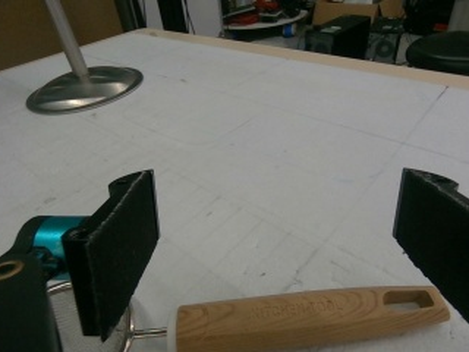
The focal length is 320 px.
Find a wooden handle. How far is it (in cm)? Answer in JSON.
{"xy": [315, 319], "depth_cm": 13.2}
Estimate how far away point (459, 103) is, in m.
0.292
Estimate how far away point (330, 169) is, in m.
0.235
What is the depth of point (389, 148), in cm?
24.7
